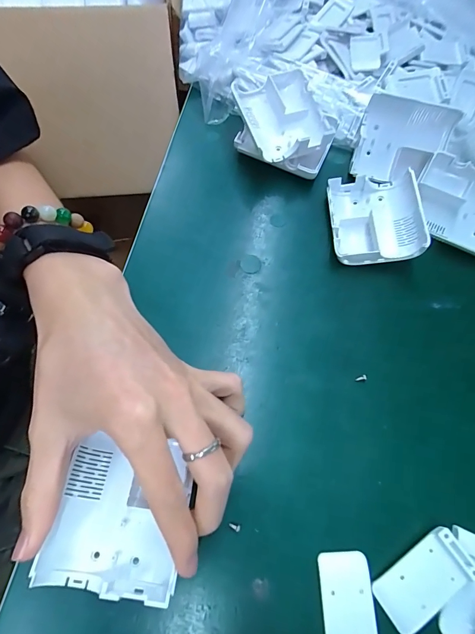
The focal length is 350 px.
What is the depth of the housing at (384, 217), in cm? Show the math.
Edge pixels: (330, 225), (424, 214)
Physical size ≈ 7.8 cm
Size in pixels = sqrt((424 - 330)^2 + (225 - 214)^2) = 95 px
Depth = focal length * physical size / size in pixels = 350 * 7.8 / 95 = 28.7 cm
